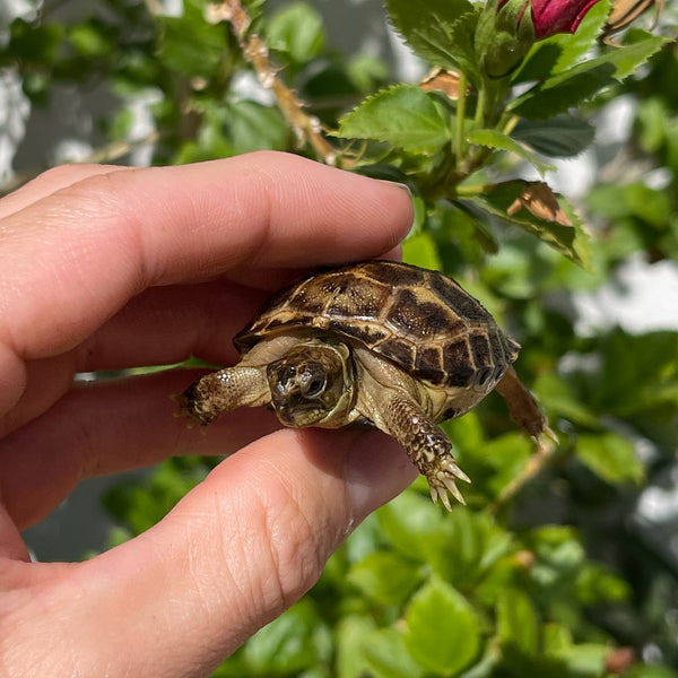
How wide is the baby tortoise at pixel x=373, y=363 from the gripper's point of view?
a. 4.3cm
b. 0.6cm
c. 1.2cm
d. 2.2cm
a. 4.3cm
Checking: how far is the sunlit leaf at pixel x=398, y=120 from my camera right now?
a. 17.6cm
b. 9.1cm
a. 17.6cm
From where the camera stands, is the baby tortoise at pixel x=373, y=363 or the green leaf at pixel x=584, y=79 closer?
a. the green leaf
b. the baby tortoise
a. the green leaf
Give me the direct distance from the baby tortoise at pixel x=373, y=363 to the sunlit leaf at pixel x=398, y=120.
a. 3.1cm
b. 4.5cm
b. 4.5cm
